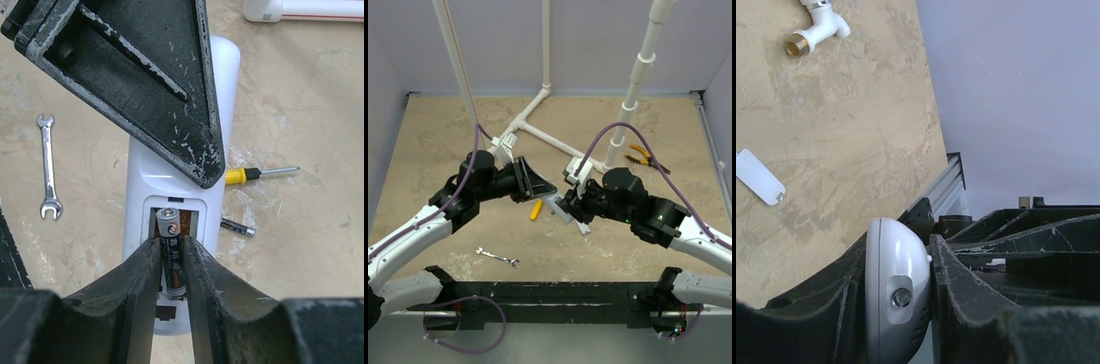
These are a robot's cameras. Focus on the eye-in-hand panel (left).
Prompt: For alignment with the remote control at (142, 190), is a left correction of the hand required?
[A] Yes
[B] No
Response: A

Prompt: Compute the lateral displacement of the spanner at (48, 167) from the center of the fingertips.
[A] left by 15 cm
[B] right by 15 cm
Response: A

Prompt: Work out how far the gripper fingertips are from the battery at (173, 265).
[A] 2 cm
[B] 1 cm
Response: B

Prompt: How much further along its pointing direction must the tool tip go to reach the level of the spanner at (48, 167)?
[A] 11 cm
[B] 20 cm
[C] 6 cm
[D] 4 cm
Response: B

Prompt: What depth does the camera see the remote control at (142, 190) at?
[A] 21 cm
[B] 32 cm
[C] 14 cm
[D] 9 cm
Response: C

